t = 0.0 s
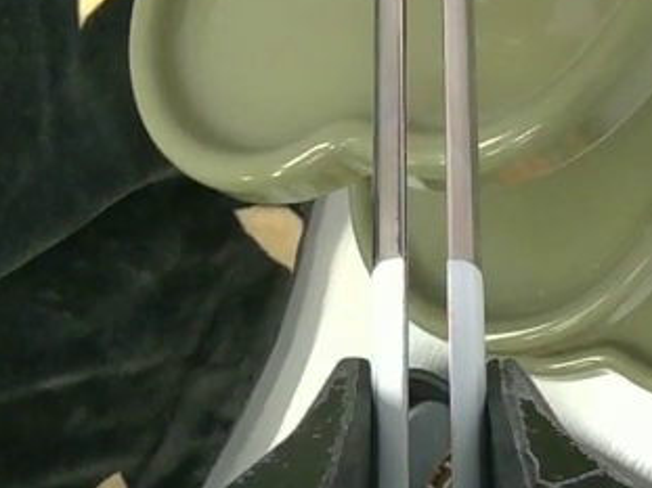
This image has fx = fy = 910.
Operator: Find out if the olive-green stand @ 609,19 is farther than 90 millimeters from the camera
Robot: Yes
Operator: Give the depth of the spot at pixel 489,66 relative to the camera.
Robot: 222 millimeters
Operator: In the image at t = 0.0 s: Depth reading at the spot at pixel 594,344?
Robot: 430 millimeters
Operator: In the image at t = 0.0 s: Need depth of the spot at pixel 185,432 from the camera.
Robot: 533 millimeters
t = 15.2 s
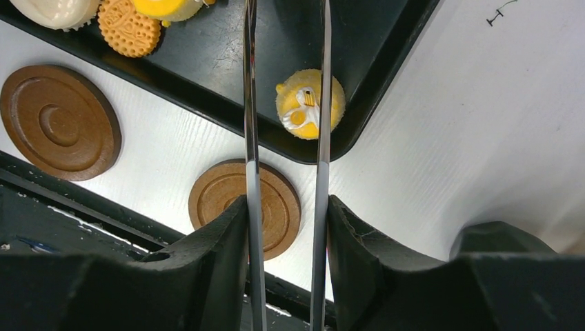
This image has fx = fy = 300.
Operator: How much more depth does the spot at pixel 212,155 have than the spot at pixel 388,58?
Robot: 59 millimeters
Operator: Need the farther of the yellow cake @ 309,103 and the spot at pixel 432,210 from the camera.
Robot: The spot at pixel 432,210
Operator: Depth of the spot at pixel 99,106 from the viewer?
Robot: 261 millimeters
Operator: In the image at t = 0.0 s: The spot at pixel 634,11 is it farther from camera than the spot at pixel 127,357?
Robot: No
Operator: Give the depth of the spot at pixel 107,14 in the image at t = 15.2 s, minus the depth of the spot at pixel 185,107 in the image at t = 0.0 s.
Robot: -65 millimeters
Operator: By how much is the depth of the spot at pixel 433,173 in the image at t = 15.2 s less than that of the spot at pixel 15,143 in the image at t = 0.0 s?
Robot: 217 millimeters
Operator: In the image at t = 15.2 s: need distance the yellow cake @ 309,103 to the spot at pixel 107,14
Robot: 171 millimeters
